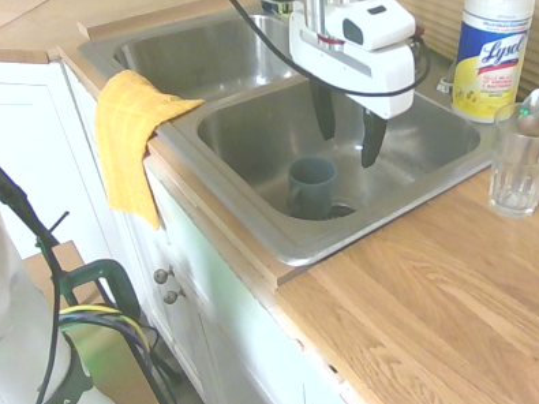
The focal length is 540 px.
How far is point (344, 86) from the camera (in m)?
0.62
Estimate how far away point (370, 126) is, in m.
0.62
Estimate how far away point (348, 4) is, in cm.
54.5
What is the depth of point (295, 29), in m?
0.66
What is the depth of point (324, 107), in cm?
69.5
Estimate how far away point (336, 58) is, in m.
0.61
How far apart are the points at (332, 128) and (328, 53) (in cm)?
12.8
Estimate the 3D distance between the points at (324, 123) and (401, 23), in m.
0.21
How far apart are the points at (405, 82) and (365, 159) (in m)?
0.13
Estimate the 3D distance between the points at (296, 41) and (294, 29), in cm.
1.5
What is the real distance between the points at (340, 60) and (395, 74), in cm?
8.4
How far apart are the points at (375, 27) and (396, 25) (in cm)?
2.3
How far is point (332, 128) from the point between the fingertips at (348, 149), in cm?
4.2
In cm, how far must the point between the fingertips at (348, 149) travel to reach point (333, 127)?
4.2
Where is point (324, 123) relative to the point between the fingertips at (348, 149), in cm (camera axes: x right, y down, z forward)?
-3.2, -3.5, 0.7
